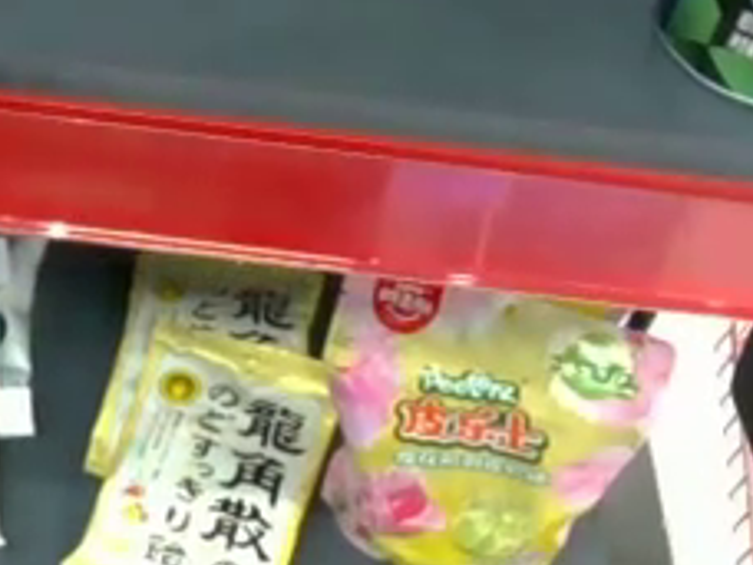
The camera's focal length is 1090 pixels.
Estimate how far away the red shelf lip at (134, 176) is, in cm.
31.3
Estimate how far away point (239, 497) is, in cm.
68.0
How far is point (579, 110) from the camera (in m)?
0.30
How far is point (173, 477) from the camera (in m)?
0.68
